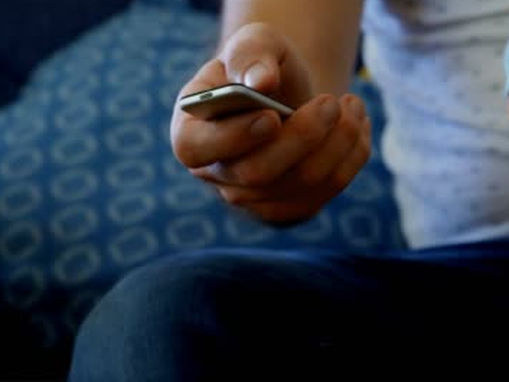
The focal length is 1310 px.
foreground pick, the smartphone near 229,103 vs the spot at pixel 454,214:
smartphone near 229,103
estimated 3D distance, the spot at pixel 454,214 to the smartphone near 229,103 (mm):
485
deeper object, the spot at pixel 279,153 vs the spot at pixel 405,270:
spot at pixel 405,270
the spot at pixel 405,270 / the spot at pixel 279,153 distance (mm):
279
camera-to-spot at pixel 165,271 distance (mm):
1040
